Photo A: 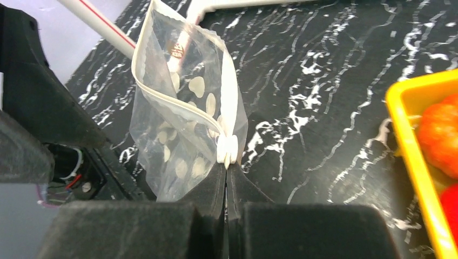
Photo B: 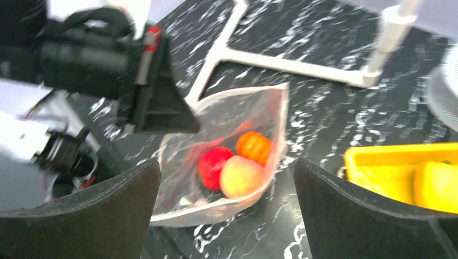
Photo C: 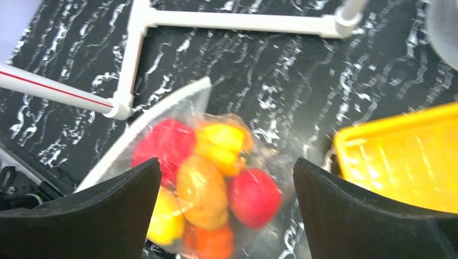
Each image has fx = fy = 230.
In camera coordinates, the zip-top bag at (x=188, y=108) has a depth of 0.329 meters.
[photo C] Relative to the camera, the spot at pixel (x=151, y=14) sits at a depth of 0.430 meters.
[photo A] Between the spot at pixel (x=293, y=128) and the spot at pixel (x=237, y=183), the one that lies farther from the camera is the spot at pixel (x=293, y=128).
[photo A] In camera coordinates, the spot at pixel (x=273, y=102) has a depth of 0.355 meters.
